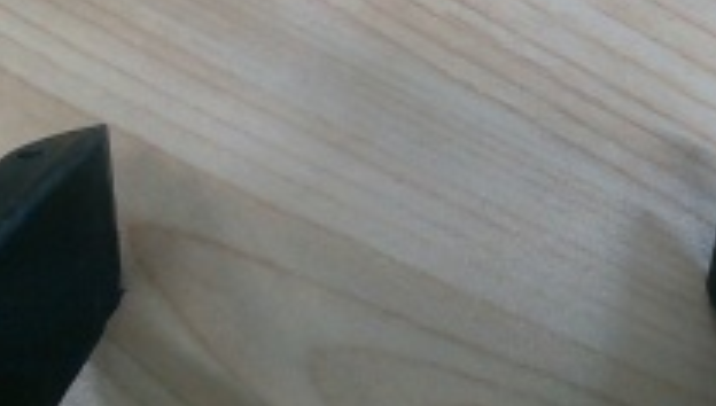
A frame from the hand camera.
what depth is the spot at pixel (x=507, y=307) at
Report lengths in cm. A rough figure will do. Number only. 10
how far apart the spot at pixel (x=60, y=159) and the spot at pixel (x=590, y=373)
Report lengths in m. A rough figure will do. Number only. 0.07
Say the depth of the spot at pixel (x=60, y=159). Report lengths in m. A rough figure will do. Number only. 0.08
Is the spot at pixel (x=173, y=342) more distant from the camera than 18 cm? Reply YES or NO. NO
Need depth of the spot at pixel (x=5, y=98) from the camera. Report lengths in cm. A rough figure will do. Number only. 11
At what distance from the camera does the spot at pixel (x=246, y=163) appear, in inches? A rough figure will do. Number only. 4
